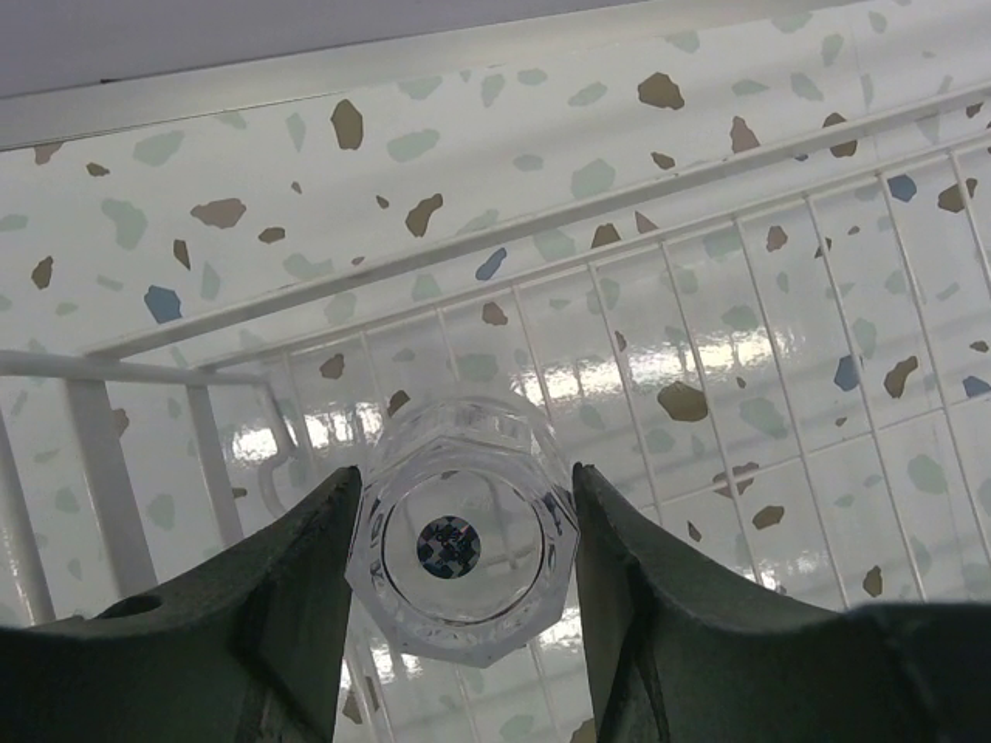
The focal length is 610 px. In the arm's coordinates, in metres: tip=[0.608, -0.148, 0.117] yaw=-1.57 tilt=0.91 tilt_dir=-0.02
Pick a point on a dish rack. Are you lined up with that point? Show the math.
Dish rack: at (744, 310)
Spot straight below the gripper: (472, 475)
Offset right in the picture ≈ 0.109 m
Offset up in the picture ≈ 0.058 m
Picture right, in the arm's axes = (cos(yaw), sin(yaw)) = (cos(-1.57), sin(-1.57)) = (0.001, -1.000)
Picture up, in the arm's axes = (-sin(yaw), cos(yaw)) = (1.000, 0.001)
Move = offset right * picture right + offset up * picture up = 0.109 * (0.001, -1.000) + 0.058 * (1.000, 0.001) = (0.058, -0.109) m
Target = tip + move = (0.608, -0.148) + (0.058, -0.109) = (0.666, -0.257) m
Length of the move = sqrt(0.058^2 + (-0.109)^2) = 0.123 m
Lined up (within 0.02 m)? 0.123 >= 0.02, so no
